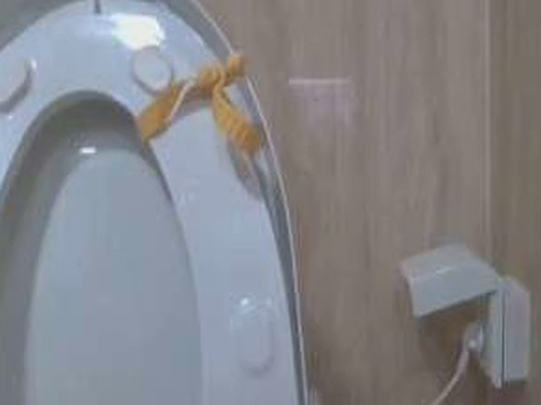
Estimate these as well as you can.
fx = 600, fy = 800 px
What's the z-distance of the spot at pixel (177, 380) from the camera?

Approx. 58.6 cm

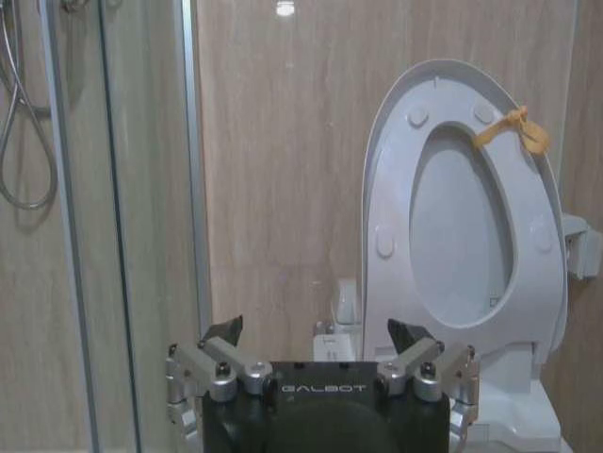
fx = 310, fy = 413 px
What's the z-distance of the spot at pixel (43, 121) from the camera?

Approx. 87.9 cm

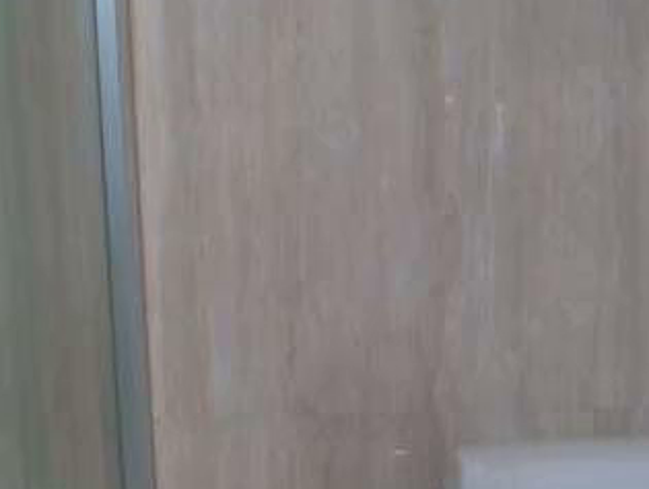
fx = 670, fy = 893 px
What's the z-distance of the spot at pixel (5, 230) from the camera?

Approx. 65.4 cm

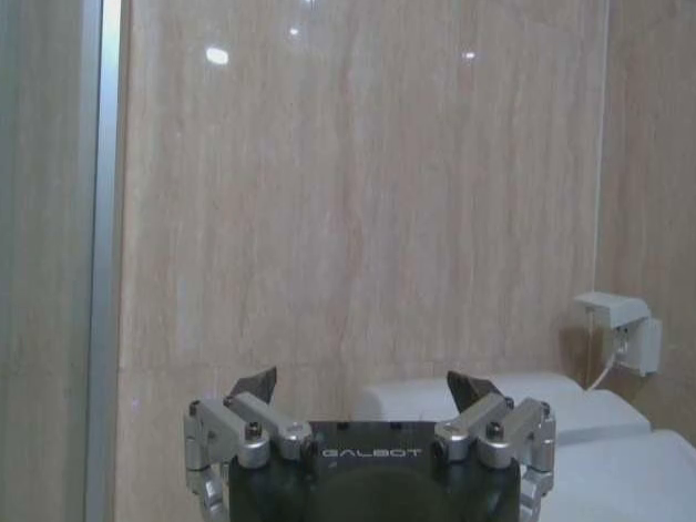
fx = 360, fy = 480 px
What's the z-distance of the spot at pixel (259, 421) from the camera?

Approx. 14.4 cm

